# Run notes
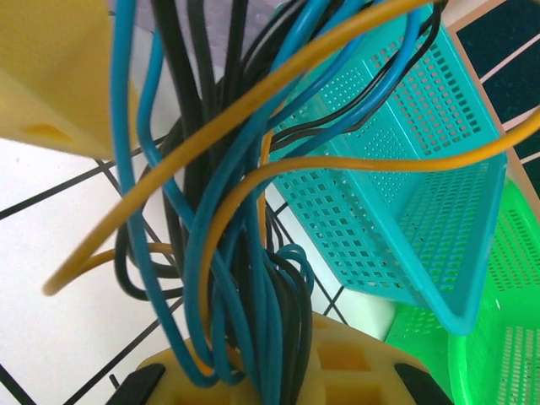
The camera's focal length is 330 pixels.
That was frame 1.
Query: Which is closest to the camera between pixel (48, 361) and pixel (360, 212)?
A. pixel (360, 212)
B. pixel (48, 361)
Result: B
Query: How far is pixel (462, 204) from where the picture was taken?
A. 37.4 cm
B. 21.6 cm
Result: A
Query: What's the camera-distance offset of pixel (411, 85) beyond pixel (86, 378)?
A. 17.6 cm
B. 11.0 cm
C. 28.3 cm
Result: C
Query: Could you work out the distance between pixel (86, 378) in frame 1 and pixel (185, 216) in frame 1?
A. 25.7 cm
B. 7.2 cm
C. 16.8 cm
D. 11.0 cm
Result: C
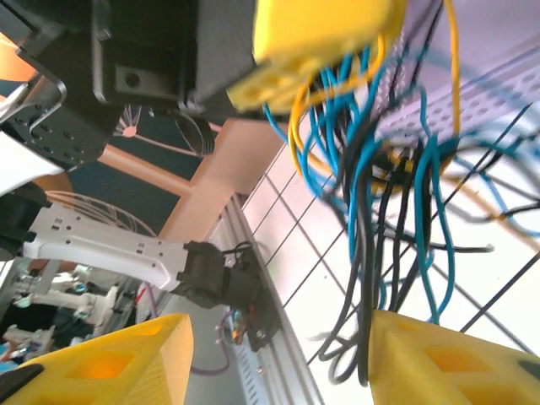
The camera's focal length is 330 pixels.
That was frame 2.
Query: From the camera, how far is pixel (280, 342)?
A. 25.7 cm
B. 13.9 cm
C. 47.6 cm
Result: C
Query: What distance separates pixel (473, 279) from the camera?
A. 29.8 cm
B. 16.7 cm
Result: A
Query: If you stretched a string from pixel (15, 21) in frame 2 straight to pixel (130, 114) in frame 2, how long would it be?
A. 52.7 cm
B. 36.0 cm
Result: A
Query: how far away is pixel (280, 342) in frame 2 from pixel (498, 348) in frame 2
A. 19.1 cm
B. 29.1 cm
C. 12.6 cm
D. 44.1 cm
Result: D
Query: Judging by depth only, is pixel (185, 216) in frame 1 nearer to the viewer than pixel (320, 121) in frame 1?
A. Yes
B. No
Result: A
